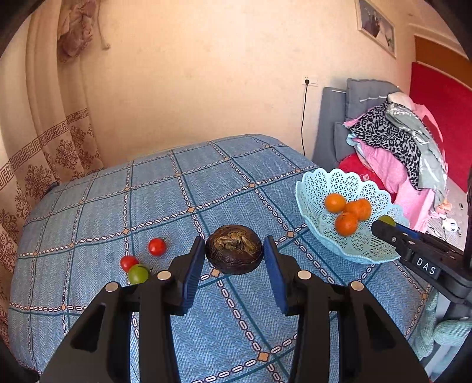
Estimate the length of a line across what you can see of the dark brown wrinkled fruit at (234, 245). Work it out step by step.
Real size ≈ 3.5 cm
Edge pixels: (234, 224), (234, 274)
Size in pixels = 274 - 224 = 50 px
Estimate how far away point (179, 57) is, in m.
0.78
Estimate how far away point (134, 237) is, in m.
0.26
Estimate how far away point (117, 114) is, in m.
0.83
